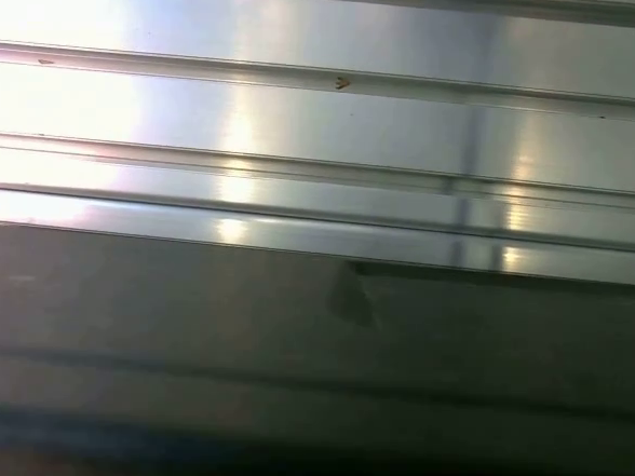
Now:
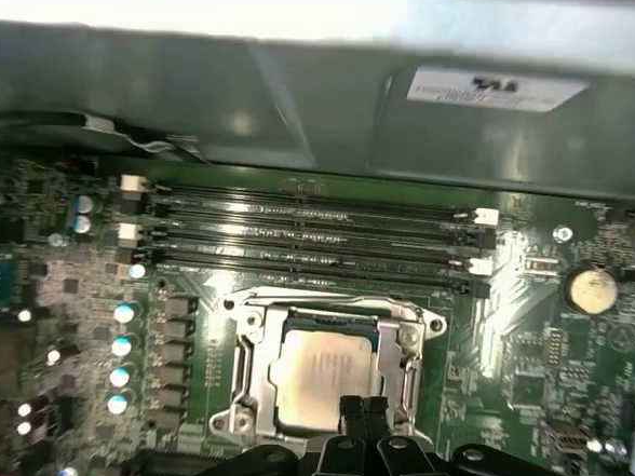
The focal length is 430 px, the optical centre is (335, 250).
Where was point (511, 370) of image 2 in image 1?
out of view
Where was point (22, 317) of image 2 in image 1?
out of view
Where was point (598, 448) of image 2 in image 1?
out of view
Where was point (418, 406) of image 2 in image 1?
out of view
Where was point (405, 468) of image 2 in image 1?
on the gripper
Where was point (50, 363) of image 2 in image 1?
out of view
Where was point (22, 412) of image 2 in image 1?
out of view
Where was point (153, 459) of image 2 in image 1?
out of view
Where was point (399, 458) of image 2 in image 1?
on the gripper
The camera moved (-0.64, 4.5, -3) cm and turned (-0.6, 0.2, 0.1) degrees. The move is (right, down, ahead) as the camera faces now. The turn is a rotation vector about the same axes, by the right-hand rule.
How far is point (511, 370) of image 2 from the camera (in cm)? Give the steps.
Match in image 1: out of view, so can't triangulate
Estimated depth ≈ 19.3 cm
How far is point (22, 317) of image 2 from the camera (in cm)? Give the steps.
Match in image 1: out of view, so can't triangulate
Estimated depth ≈ 18.5 cm
